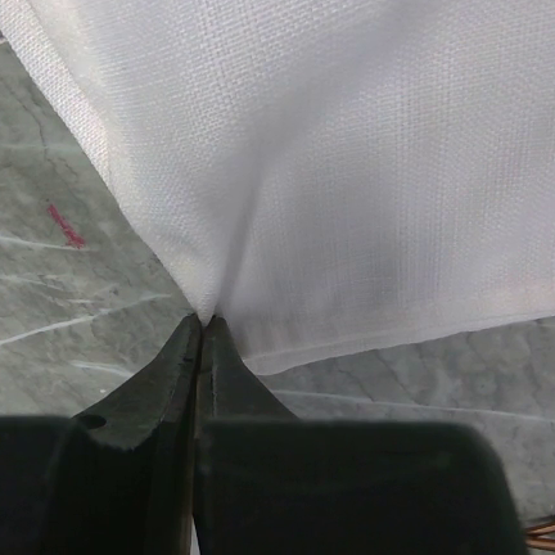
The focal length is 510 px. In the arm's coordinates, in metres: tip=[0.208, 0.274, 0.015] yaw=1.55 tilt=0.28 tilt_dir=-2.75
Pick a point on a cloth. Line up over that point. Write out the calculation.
Cloth: at (364, 154)
Going straight down, the gripper lands at: (206, 319)
Gap right in the image: about 0.038 m
Gap up in the image: about 0.054 m
Image right, in the arm's axes = (cos(yaw), sin(yaw)) = (cos(1.55), sin(1.55)) = (0.021, 1.000)
Image up, in the arm's axes = (-sin(yaw), cos(yaw)) = (-1.000, 0.021)
Move = gap right * image right + gap up * image up = 0.038 * (0.021, 1.000) + 0.054 * (-1.000, 0.021) = (-0.053, 0.039) m
Goal = tip + move = (0.208, 0.274) + (-0.053, 0.039) = (0.155, 0.313) m
Length of the move = sqrt((-0.053)^2 + 0.039^2) = 0.066 m
Lined up before moving (within 0.02 m)? 0.066 >= 0.02, so no
